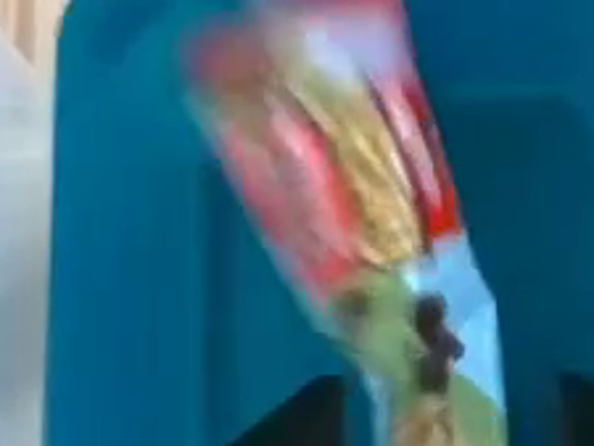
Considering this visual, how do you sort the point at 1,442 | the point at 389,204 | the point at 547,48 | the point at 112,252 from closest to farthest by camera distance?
the point at 389,204, the point at 112,252, the point at 547,48, the point at 1,442

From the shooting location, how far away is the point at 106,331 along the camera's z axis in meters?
0.175

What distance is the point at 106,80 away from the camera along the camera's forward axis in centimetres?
18.5

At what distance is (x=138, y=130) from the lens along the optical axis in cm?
19.5

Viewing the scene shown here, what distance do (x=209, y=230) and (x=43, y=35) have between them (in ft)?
0.284

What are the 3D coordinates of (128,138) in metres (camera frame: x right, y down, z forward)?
(-0.036, -0.018, 0.192)

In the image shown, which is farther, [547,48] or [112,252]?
[547,48]

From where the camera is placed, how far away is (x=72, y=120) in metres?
0.176

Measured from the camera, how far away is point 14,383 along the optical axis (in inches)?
9.09

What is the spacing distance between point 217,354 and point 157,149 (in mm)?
52

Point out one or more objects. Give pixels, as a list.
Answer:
- multicoloured granola bar (397, 259)

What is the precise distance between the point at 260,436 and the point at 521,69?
15.6 cm

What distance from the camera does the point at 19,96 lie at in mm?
257

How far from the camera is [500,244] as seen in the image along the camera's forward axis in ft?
0.715

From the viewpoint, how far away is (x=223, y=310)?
215 millimetres

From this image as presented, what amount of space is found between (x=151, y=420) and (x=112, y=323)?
2.4cm

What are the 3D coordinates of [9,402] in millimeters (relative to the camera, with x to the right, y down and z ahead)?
(-75, 47, 230)
